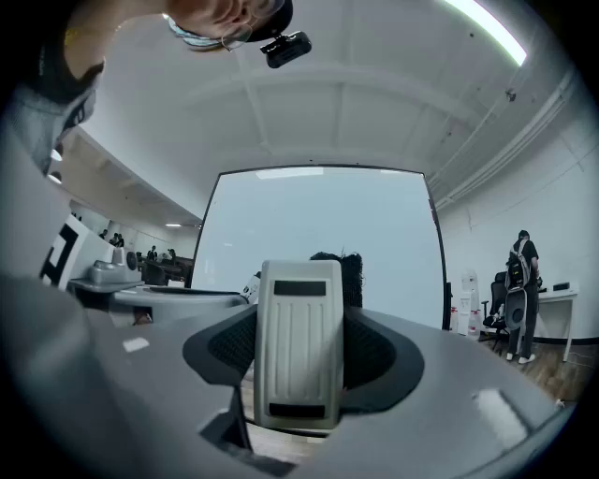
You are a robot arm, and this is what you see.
In this image, which is closer: the eraser at x=299, y=341 or the surface at x=234, y=219? -> Going with the eraser at x=299, y=341.
For the surface at x=305, y=170 and the surface at x=309, y=335, whose distance to the camera is larger? -> The surface at x=305, y=170, it's more distant.
What distance separates the surface at x=300, y=275 from the camera? -> 9.7 cm, roughly.
Is the surface at x=361, y=145 or is the surface at x=276, y=272 the farther one from the camera? -> The surface at x=361, y=145 is deeper.
What depth does the camera see the surface at x=343, y=152 at? -> The surface at x=343, y=152 sits about 202.0 cm away.
Work out how far the eraser at x=299, y=341 is from the surface at x=361, y=145. -> 252.0 cm
distance the surface at x=300, y=275 and the surface at x=305, y=170 -> approx 77.4 cm
Based on this photo, what's the distance between the surface at x=234, y=219 and the surface at x=276, y=272? -> 72.9 cm
